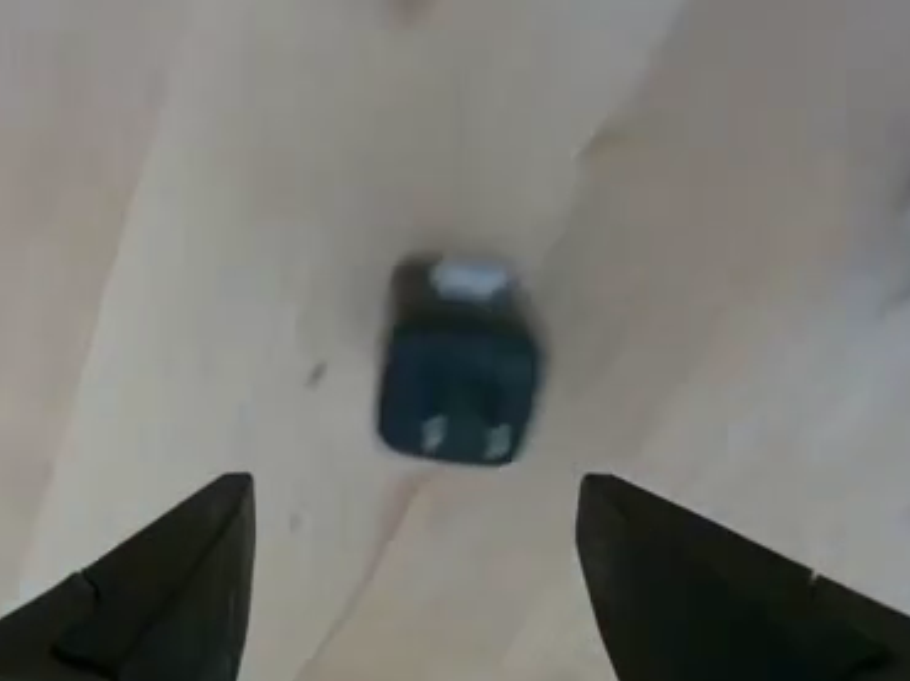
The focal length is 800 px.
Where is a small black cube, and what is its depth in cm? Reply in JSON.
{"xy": [463, 355], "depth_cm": 16.4}
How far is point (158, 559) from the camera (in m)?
0.079
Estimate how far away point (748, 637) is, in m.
0.069
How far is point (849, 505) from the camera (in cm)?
21.9
